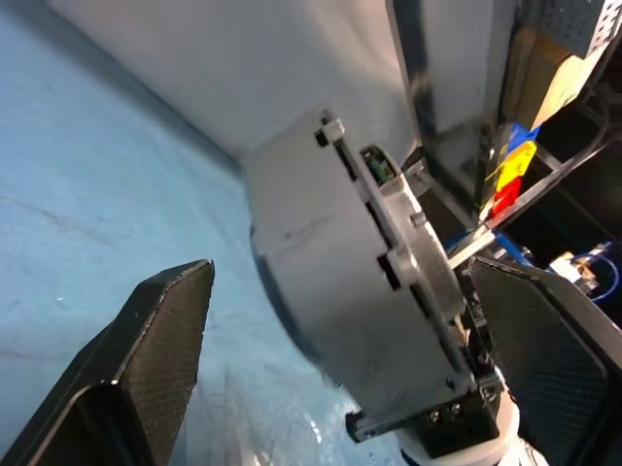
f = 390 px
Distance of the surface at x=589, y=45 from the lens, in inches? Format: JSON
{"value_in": 18.1}
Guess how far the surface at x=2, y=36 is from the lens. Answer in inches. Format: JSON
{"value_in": 11.1}
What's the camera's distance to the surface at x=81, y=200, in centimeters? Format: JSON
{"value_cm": 23.6}
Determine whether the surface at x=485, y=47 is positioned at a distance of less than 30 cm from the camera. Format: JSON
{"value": false}
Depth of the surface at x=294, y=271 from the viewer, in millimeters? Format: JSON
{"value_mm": 89}
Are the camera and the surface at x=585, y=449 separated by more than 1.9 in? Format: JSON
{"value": true}
